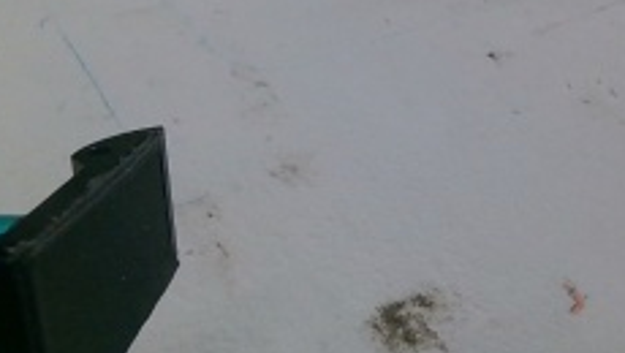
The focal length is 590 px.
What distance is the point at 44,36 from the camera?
0.276 m

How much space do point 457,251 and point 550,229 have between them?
0.037 metres

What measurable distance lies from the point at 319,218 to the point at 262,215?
0.064 feet

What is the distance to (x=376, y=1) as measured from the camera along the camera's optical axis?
12.47 inches

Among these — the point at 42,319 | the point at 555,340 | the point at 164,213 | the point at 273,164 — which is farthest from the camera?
the point at 273,164

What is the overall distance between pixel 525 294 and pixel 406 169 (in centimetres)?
6.3

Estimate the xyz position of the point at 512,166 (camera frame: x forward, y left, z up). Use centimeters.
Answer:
(22.6, -7.9, 0.4)

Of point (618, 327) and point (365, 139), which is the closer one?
point (618, 327)

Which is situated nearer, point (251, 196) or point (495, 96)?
point (251, 196)

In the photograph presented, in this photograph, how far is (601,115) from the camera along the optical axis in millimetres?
252

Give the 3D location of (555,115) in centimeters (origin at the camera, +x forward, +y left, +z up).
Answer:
(25.1, -10.8, 2.7)

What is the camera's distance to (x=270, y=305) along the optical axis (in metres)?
0.182

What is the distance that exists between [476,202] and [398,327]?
0.198ft

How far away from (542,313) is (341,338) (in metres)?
0.063

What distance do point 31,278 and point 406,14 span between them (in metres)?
0.275

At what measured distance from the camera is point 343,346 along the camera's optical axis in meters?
0.173

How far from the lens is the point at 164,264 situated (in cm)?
9.6

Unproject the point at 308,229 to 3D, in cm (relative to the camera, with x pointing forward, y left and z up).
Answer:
(20.1, 0.1, -1.7)

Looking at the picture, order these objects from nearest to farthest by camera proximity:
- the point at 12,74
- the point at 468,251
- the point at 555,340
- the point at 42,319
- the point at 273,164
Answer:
the point at 42,319
the point at 555,340
the point at 468,251
the point at 273,164
the point at 12,74

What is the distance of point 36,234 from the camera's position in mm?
67

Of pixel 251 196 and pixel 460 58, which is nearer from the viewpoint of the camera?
pixel 251 196

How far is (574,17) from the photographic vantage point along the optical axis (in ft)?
1.036

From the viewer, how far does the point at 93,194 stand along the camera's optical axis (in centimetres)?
7.7
